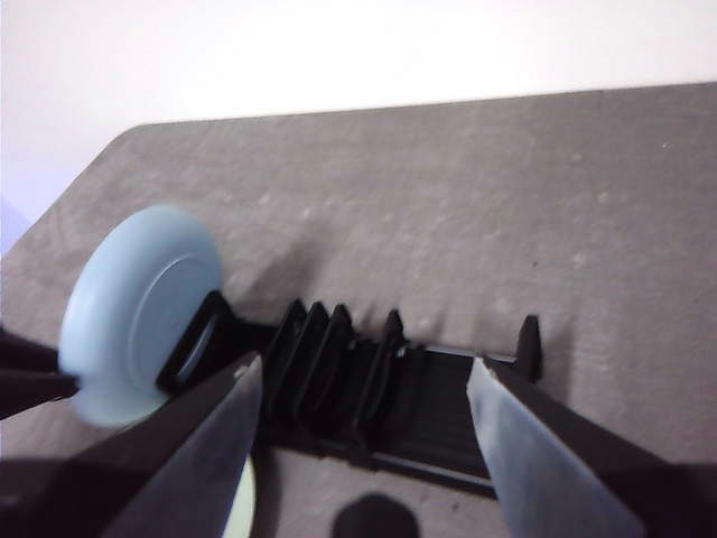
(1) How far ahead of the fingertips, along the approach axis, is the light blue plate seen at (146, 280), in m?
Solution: 0.248 m or so.
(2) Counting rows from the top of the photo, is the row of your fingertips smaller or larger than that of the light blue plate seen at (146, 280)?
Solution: The row number is larger for the fingertips.
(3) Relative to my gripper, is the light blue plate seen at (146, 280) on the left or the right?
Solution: The light blue plate seen at (146, 280)? left.
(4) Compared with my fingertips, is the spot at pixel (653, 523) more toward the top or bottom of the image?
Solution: The spot at pixel (653, 523) is nearer the bottom of the image than the fingertips.
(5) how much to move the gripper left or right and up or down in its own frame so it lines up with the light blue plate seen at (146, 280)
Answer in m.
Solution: It's 0.171 m left and 0.079 m down.
